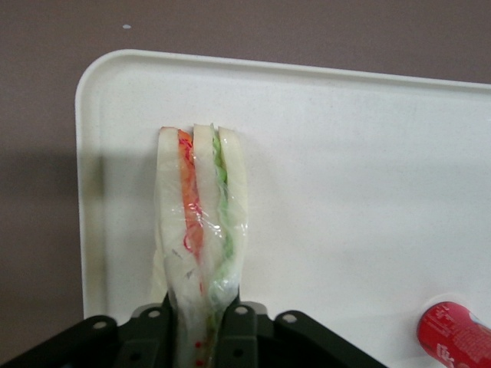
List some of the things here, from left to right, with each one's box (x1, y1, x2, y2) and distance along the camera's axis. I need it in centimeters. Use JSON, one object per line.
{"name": "white plastic tray", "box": [76, 50, 491, 368], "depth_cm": 22.3}
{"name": "red soda can", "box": [417, 301, 491, 368], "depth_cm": 22.8}

